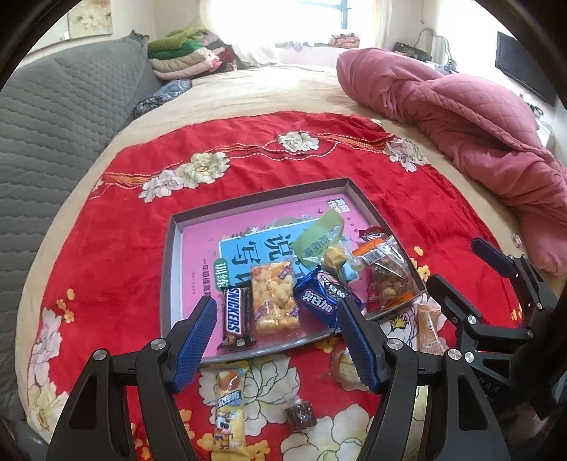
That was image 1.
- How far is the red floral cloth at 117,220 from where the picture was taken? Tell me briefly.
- 34.8 cm or so.
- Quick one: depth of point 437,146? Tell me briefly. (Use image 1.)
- Approximately 51.0 cm.
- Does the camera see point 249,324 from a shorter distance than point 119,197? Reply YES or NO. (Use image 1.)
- YES
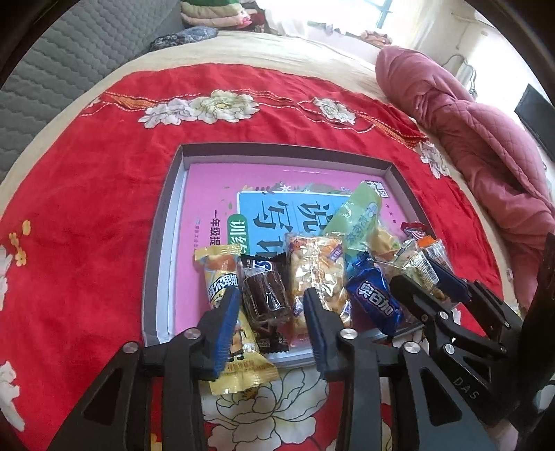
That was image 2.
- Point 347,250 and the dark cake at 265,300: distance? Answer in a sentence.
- That's roughly 10.6 cm.
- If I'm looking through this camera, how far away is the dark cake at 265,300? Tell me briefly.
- About 13.2 cm from the camera.
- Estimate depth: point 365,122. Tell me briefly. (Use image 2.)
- Estimated at 37.4 cm.
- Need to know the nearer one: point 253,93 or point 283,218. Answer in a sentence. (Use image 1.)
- Point 283,218 is nearer.
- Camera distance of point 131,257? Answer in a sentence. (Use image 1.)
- Its depth is about 28.8 cm.
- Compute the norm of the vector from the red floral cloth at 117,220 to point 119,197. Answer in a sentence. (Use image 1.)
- It comes to 7.8 cm.
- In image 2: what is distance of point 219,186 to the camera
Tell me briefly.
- Somewhere near 22.7 cm.
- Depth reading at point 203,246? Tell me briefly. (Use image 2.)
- Close to 18.6 cm.
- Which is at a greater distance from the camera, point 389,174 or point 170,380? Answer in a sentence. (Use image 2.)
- The more distant is point 389,174.
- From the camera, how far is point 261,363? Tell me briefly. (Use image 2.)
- Estimated at 10.9 cm.
